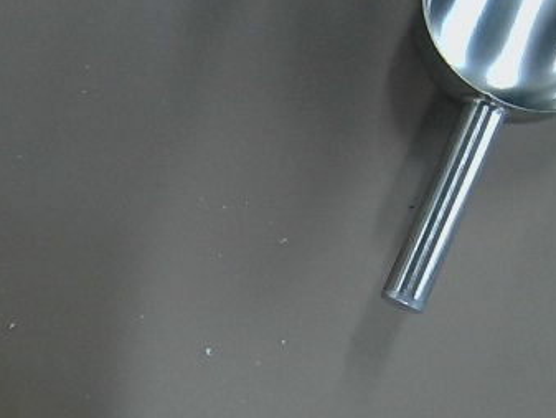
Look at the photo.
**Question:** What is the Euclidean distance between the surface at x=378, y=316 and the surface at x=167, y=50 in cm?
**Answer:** Somewhere around 16.5 centimeters.

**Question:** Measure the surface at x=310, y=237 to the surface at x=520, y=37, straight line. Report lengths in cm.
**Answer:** 13.0 centimeters or so.

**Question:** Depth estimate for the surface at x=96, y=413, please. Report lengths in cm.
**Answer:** Approximately 36.3 centimeters.

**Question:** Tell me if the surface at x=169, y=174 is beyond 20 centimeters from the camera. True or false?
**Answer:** true

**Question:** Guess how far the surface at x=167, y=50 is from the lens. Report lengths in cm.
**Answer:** Close to 37.4 centimeters.

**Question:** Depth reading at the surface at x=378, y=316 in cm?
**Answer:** Its depth is about 37.8 centimeters.

